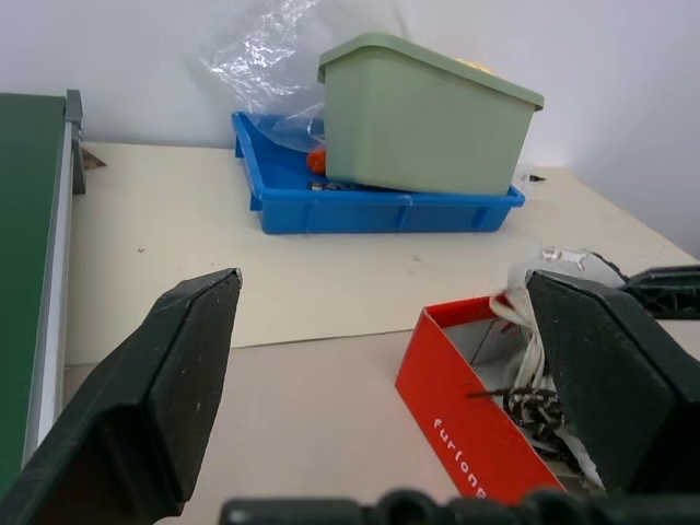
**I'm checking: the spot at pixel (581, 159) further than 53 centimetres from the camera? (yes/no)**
yes

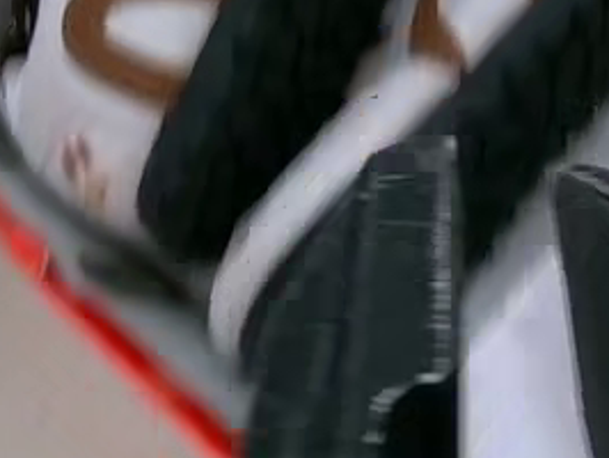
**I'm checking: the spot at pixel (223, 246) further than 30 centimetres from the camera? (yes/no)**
no

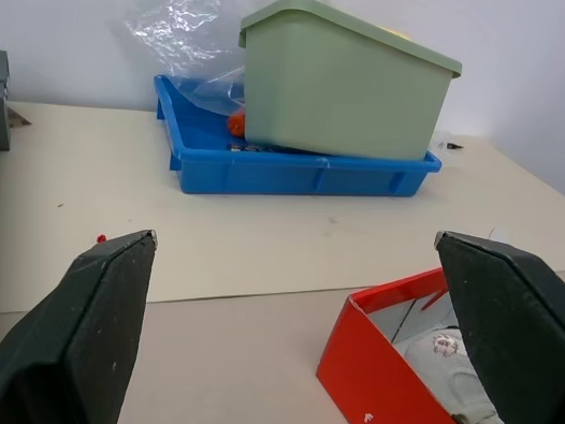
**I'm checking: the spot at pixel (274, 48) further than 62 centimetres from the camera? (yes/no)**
no

